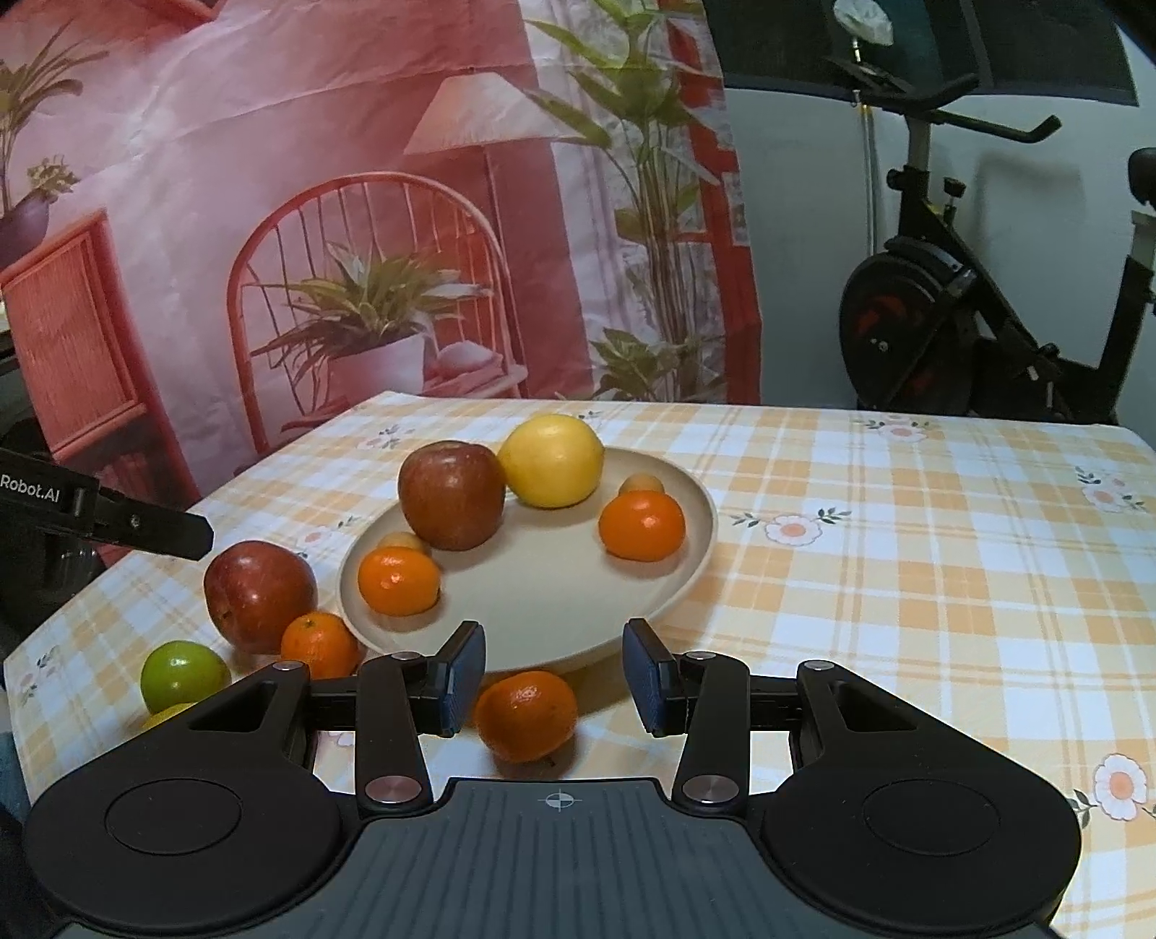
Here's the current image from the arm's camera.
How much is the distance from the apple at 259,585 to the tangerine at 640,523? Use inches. Straight line: 7.4 in.
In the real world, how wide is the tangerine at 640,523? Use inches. 1.7 in wide.
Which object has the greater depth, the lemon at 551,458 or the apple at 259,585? The lemon, it's more distant.
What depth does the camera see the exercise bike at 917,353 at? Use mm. I'd say 1006 mm.
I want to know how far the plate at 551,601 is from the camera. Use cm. 25.7 cm.
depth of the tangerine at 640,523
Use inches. 10.0 in or so.
